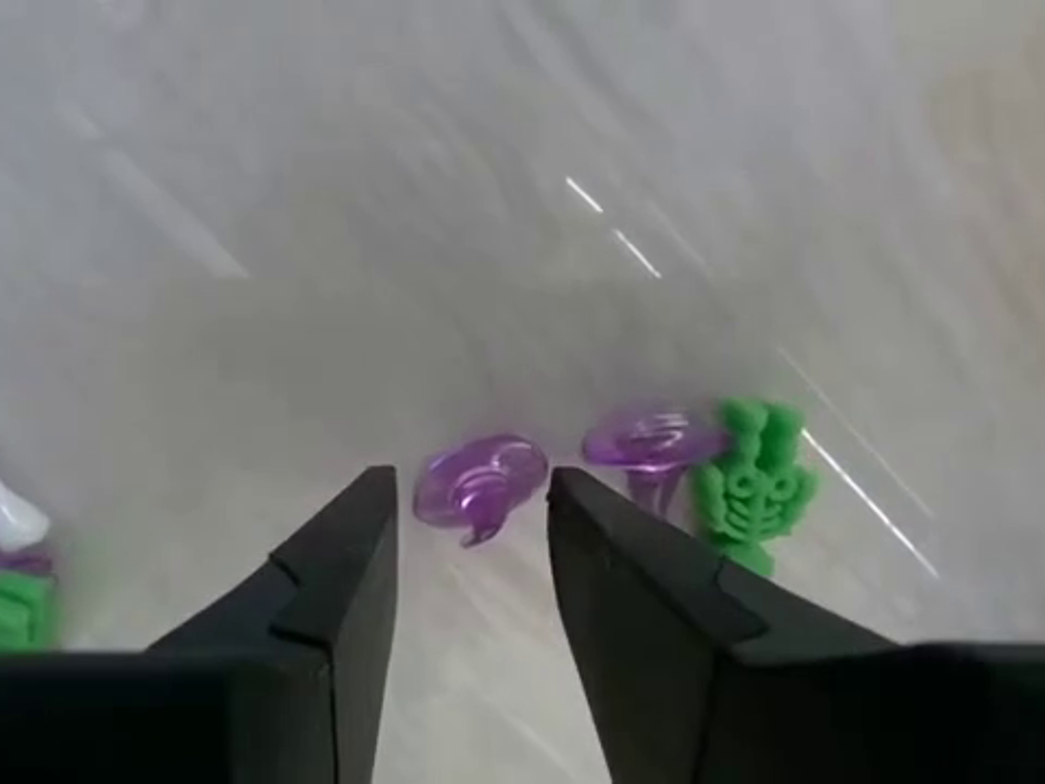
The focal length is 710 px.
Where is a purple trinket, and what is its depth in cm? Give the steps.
Pixel: (480, 484)
Edge pixels: (436, 525), (521, 435)
Span in pixels = sqrt((521 - 436)^2 + (525 - 435)^2) = 124 px
Real span ≈ 2.2 cm
Distance from the camera = focal length * real span / span in pixels = 710 * 2.2 / 124 = 12.6 cm
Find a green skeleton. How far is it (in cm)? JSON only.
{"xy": [754, 488], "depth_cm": 11.3}
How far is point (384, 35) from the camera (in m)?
0.107
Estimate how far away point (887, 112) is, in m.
0.108
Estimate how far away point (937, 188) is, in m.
0.111
